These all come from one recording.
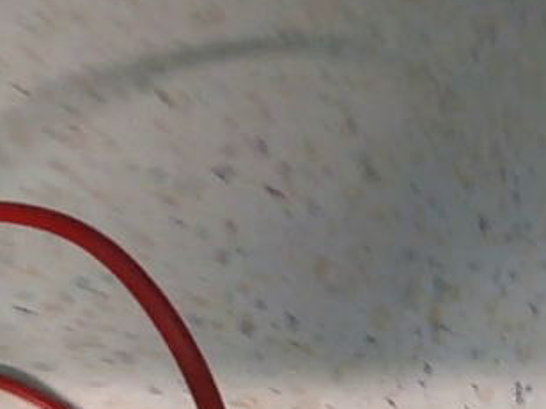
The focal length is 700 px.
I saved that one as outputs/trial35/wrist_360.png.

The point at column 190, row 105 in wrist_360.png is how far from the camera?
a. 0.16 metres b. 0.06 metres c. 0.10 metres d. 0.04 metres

a

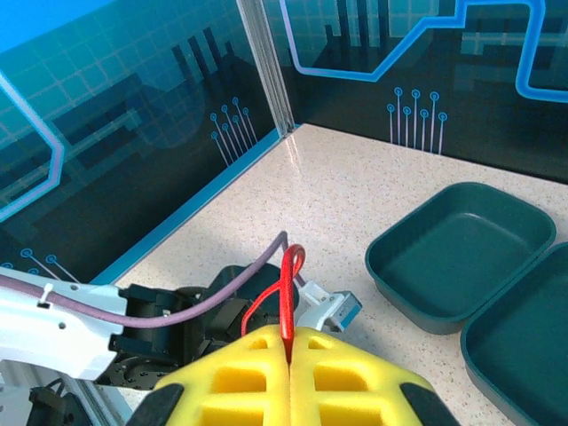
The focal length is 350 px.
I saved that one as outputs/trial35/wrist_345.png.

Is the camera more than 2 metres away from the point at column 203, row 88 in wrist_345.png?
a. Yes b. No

b

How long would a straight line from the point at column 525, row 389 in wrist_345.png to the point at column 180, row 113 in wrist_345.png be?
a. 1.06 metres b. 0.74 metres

b

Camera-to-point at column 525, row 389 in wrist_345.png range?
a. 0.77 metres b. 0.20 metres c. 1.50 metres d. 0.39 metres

d

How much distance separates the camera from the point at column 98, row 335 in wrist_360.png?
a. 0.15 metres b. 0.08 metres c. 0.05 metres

a

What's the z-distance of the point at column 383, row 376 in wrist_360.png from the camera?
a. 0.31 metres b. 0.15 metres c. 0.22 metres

b

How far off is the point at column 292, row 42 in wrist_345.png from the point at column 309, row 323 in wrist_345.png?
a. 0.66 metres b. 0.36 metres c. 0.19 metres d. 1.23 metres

a

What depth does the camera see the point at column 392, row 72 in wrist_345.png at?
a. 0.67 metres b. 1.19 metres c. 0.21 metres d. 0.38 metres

a

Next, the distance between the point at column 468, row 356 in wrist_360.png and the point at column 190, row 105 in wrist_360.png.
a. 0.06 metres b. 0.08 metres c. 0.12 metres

b

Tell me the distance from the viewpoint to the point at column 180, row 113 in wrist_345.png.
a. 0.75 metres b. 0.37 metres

a

